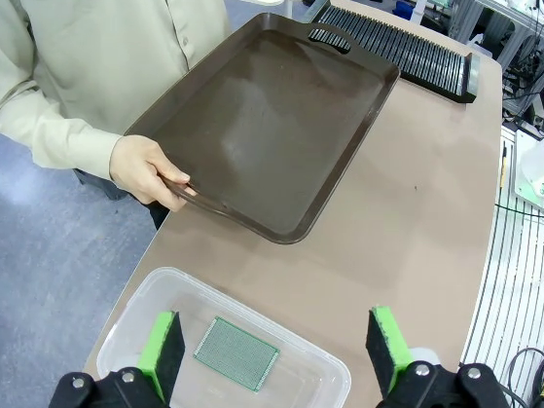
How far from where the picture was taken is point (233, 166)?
1.645 ft

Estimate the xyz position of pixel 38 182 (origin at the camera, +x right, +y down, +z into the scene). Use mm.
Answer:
(-1286, -122, 1640)

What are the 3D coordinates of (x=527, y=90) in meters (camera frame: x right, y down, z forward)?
(1.458, -0.657, 1.557)

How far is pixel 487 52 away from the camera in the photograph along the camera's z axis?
1633 mm

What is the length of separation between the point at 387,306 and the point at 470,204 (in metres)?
0.29

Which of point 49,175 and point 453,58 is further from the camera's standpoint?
point 49,175

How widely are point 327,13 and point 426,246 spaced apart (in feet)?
2.20

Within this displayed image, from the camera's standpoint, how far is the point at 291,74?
58.4cm

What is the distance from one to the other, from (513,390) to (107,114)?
1023 millimetres

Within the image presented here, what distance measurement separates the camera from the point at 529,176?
0.81 m

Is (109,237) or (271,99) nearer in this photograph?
(271,99)

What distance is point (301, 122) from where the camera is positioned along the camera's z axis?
1.760 feet

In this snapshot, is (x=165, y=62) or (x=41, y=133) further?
(x=165, y=62)

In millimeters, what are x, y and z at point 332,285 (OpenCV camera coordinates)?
(102, 138, 579)

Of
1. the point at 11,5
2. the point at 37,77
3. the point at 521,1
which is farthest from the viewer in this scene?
the point at 521,1

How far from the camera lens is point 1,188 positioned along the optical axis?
1.63m

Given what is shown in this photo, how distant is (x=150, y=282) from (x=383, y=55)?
739mm

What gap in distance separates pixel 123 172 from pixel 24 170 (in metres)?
1.77

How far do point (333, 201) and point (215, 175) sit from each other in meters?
0.25

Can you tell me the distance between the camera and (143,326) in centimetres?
53.6

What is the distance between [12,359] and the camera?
1.24 meters

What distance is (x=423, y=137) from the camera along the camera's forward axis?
0.71 metres

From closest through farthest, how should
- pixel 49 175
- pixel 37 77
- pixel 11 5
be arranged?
1. pixel 11 5
2. pixel 37 77
3. pixel 49 175
